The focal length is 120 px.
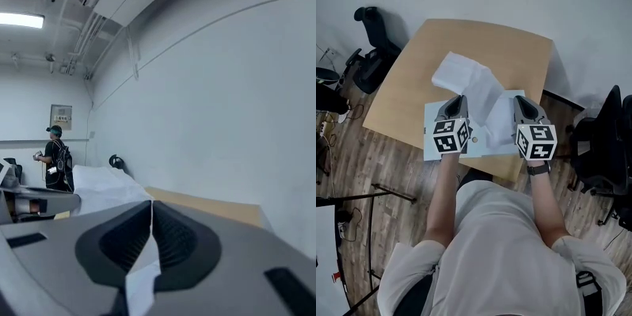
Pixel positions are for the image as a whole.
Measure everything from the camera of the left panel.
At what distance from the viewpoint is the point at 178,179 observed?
1.08 meters

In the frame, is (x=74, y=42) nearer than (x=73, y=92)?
Yes

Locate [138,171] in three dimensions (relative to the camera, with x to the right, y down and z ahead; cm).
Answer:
(-24.4, 17.0, 147.7)

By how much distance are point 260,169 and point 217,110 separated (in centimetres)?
48.3

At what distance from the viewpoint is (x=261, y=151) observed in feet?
2.00

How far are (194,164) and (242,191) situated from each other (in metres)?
0.41

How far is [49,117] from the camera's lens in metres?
1.91

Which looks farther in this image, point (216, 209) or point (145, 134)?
point (145, 134)

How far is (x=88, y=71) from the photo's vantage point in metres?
2.19

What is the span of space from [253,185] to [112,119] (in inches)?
78.51

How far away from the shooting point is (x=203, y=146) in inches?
34.68

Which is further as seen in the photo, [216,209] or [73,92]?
[73,92]

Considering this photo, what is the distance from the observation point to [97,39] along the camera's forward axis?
4.666ft

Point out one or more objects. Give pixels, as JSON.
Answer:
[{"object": "person", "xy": [57, 164]}, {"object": "paper", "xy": [140, 278]}]

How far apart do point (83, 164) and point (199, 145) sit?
2.66 metres

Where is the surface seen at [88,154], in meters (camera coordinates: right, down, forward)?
(-1.654, -0.041, 2.603)

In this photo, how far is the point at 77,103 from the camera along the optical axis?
90.96 inches

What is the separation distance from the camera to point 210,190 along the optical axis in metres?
0.89
